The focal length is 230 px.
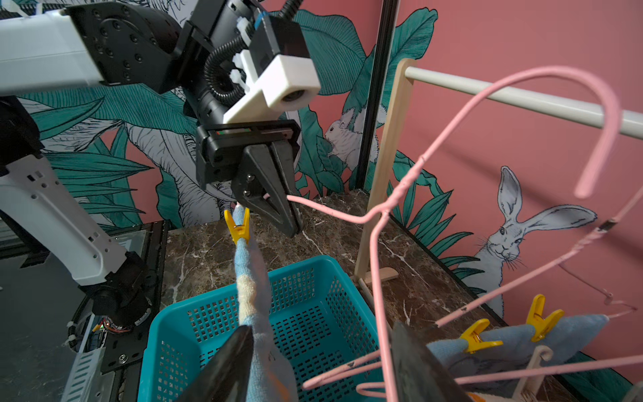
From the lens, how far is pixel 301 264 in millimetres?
477

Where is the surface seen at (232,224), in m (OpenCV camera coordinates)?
(-0.086, 0.017, 0.224)

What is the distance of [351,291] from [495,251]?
369 millimetres

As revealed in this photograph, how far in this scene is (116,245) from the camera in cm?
39.5

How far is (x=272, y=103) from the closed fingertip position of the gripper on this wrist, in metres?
0.132

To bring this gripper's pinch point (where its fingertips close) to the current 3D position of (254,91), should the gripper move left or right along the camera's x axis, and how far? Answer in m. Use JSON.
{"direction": "left", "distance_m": 0.047}

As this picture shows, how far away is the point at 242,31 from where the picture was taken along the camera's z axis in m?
0.168

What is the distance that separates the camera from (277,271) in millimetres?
459

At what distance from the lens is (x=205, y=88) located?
222 mm

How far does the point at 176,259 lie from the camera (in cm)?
60.5

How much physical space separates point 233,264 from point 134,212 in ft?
1.163

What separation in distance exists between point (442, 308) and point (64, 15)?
0.710 meters

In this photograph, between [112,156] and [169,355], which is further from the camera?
[112,156]

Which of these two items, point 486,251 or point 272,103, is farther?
point 486,251

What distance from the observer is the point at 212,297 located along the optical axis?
0.412 metres

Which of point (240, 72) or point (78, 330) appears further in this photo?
point (78, 330)

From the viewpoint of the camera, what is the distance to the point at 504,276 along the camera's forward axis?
1.696ft

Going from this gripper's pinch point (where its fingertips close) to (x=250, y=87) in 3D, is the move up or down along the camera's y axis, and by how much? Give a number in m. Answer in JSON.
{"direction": "up", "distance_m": 0.131}

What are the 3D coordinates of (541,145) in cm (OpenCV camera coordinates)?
(41.8, -10.8, 42.2)

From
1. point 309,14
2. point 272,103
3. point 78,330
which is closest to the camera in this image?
point 272,103

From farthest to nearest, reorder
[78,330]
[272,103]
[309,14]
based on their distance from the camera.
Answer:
[309,14] > [78,330] > [272,103]

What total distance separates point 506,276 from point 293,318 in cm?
49.2

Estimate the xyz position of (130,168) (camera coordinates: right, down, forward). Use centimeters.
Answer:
(-51.0, -9.7, 60.7)

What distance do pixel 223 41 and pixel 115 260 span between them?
1.293 feet

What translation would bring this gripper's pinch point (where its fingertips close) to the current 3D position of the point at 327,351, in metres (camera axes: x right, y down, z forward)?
(0.017, 0.215, 0.347)

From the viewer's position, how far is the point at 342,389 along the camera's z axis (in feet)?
1.295

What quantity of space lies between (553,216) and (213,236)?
0.807 metres
